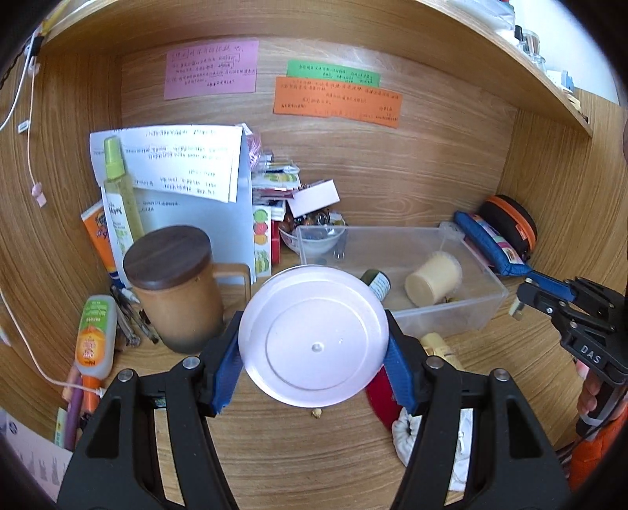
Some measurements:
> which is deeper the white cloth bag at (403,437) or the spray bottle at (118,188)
the spray bottle
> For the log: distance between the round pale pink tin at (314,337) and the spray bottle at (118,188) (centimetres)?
25.2 centimetres
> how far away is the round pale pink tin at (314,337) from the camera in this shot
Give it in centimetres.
8.6 centimetres
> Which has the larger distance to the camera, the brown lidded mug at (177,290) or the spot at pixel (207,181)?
the spot at pixel (207,181)
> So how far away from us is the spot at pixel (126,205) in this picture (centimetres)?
20.2 centimetres
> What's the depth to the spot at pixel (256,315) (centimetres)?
8.5 centimetres
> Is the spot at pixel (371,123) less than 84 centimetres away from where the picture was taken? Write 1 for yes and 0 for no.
1
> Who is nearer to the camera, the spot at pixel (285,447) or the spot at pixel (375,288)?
the spot at pixel (285,447)
